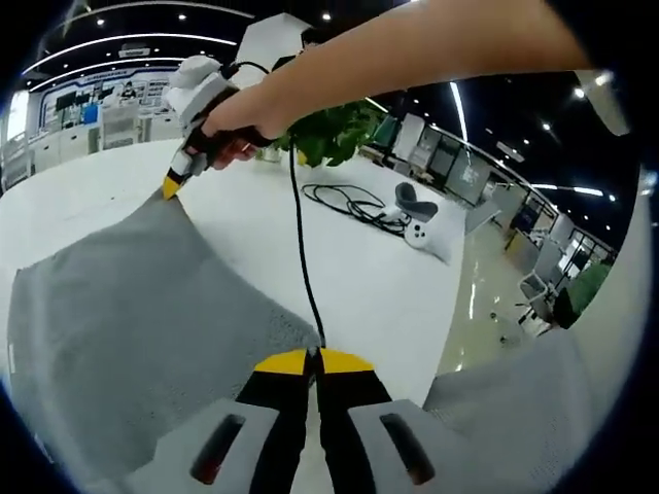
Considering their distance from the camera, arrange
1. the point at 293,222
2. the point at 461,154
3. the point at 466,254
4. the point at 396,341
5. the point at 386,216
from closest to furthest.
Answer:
the point at 396,341, the point at 293,222, the point at 386,216, the point at 466,254, the point at 461,154

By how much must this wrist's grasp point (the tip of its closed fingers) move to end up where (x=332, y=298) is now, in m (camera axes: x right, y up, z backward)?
(0.014, -0.012, -0.157)

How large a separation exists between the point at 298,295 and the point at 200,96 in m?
0.269

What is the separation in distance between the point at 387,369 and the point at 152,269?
287 mm

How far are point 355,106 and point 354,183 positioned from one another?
1.010 feet

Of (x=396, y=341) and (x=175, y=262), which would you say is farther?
(x=396, y=341)

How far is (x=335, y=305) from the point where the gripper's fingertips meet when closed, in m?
0.152

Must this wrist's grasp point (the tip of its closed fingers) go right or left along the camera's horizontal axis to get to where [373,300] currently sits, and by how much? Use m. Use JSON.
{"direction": "right", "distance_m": 0.074}

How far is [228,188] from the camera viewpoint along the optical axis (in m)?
0.457

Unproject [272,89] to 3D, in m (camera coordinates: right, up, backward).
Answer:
(-0.046, 0.147, -0.154)

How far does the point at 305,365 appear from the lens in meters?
0.087

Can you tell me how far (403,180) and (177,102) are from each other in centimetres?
138.8

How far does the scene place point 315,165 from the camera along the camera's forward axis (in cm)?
57.9

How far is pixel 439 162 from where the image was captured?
5.594 meters

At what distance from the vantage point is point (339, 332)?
238 millimetres

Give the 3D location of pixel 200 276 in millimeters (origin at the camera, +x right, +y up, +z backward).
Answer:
(-139, -28, -219)

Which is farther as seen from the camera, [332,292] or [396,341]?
[332,292]

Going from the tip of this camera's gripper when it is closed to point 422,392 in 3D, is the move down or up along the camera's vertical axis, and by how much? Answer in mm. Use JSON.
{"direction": "down", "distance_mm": 111}

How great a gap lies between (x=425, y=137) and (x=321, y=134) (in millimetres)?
6710

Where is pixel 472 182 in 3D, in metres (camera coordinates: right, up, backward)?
(4.418, 2.037, -5.145)

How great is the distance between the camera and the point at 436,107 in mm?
4328

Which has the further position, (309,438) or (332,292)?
(332,292)

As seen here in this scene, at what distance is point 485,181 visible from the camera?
4871 millimetres

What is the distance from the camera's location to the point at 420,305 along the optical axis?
325mm

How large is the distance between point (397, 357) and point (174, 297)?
0.850 ft

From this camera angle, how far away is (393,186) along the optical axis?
1038 millimetres

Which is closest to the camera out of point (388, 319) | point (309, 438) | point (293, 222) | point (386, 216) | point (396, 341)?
point (309, 438)
